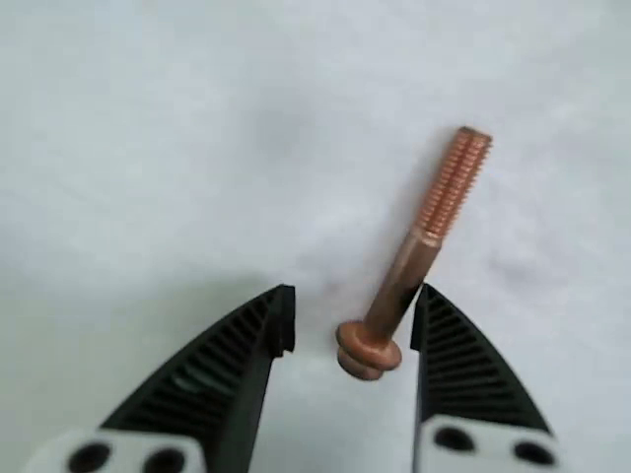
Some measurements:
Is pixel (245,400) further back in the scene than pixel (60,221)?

No

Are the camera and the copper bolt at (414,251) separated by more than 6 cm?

Yes

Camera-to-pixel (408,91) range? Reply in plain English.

Around 11.0 cm.

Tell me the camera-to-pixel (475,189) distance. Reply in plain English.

Looks like 12.3 cm.

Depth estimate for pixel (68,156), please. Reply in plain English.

Estimated at 11.4 cm.

